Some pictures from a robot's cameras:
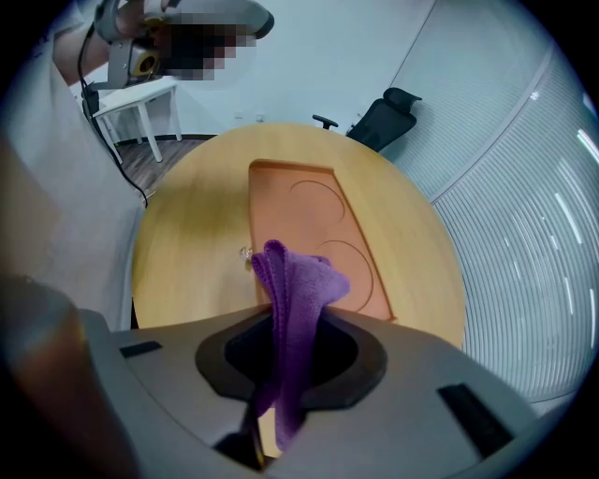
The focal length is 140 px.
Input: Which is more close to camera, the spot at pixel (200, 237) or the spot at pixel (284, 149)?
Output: spot at pixel (200, 237)
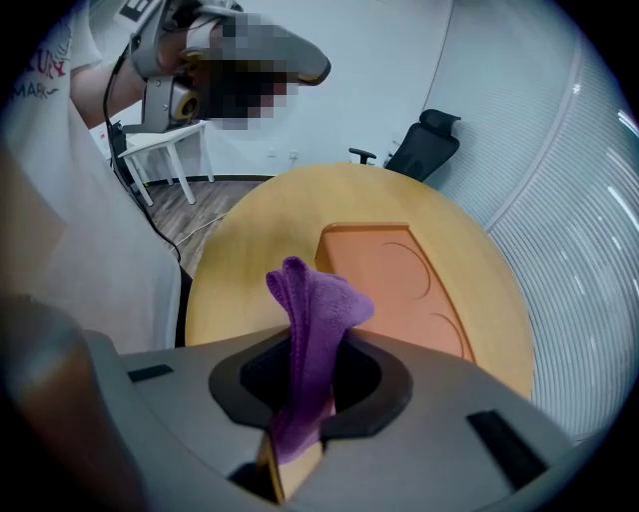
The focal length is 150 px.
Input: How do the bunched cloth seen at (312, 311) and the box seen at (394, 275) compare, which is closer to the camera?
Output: bunched cloth
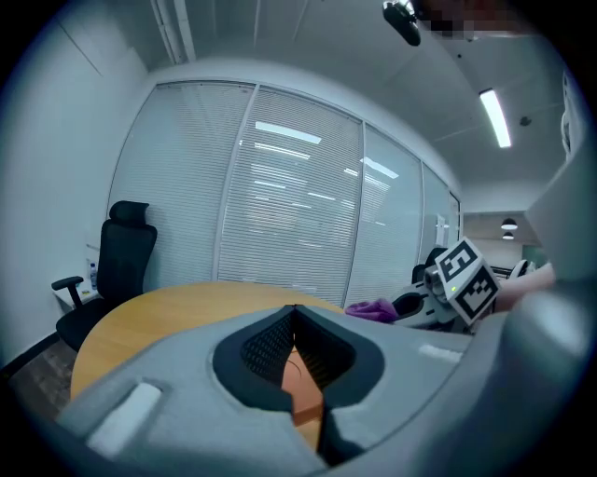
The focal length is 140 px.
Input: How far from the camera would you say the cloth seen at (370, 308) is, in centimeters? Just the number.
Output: 18.5
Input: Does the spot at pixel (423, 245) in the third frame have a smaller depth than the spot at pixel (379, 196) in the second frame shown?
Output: Nope
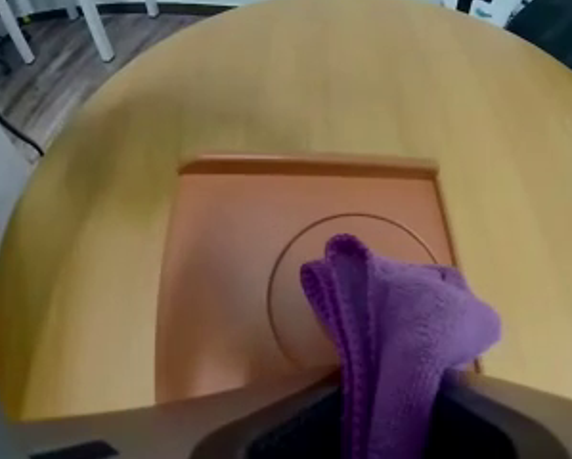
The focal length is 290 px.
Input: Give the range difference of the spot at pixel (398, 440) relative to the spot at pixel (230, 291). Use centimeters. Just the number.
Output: -6.3
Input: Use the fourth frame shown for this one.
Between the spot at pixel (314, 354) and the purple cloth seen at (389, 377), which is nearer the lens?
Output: purple cloth seen at (389, 377)
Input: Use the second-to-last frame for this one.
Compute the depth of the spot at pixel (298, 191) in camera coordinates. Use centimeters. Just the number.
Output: 106.3
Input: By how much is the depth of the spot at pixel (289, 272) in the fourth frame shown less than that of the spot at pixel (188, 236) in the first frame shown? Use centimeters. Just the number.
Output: 5.4
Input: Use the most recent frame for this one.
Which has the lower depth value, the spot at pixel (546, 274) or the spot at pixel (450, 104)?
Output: spot at pixel (546, 274)
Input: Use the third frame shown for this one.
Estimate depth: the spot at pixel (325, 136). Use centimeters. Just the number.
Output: 110.5
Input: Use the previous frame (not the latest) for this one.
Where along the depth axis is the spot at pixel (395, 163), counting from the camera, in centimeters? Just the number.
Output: 136.4
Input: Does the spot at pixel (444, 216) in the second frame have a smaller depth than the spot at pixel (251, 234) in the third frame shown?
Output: Yep
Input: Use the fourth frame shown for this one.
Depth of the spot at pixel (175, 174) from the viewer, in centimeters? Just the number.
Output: 24.6
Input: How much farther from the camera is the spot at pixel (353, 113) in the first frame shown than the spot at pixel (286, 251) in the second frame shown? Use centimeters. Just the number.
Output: 99.9
